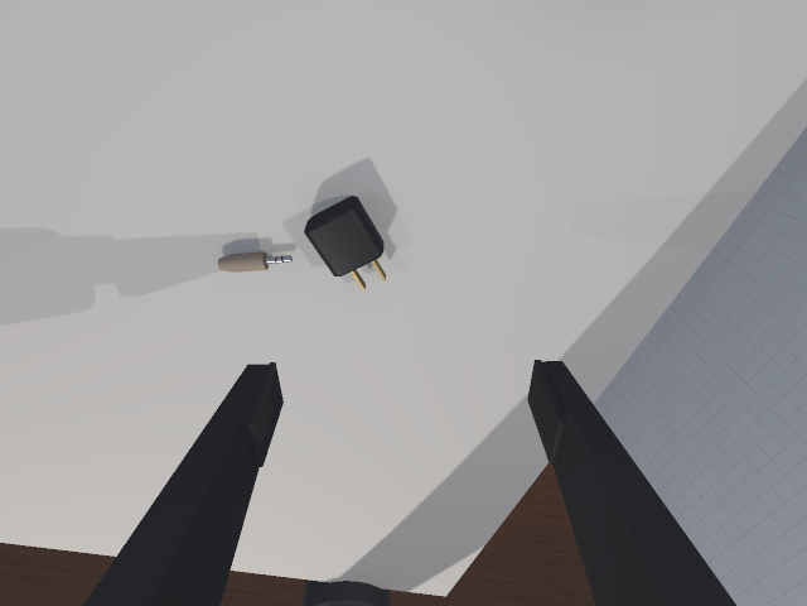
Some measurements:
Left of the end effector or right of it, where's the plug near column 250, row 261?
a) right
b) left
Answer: b
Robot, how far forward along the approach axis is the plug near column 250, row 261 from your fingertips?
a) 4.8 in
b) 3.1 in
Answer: a
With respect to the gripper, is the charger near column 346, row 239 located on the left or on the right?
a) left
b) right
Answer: a
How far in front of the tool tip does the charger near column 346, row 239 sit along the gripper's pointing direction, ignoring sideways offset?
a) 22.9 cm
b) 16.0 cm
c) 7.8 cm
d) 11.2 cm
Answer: d
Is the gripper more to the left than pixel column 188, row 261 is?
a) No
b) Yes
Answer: a
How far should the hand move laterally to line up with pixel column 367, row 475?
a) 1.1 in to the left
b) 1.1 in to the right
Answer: a
